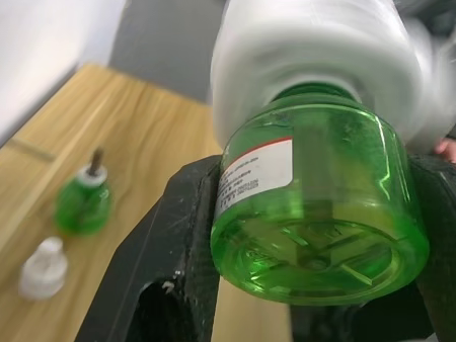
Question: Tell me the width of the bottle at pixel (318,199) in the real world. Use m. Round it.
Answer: 0.04 metres.

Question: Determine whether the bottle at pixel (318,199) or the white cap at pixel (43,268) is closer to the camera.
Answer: The bottle.

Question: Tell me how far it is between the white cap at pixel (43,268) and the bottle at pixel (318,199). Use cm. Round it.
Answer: 27 centimetres.

